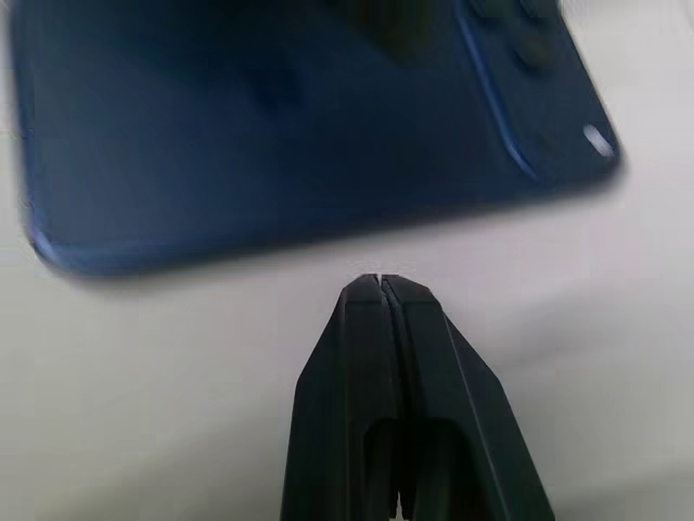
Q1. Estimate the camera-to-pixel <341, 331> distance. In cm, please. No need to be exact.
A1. Approximately 7 centimeters.

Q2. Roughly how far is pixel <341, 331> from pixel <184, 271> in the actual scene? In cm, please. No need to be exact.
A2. Just about 5 centimeters.

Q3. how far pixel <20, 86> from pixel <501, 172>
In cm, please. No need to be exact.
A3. Approximately 13 centimeters.

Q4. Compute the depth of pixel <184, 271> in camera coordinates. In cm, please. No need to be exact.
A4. The camera is 10 centimeters from pixel <184, 271>.

